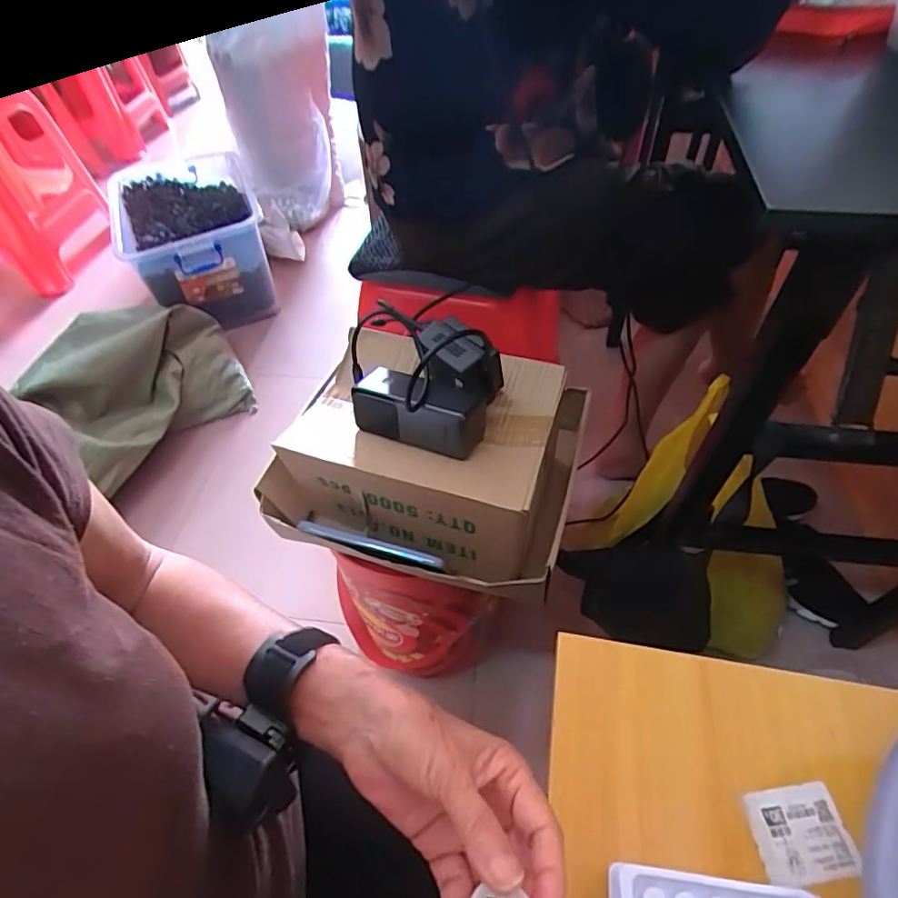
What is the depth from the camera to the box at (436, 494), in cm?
63.7
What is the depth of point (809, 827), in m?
0.348
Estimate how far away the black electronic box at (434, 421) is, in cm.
55.9
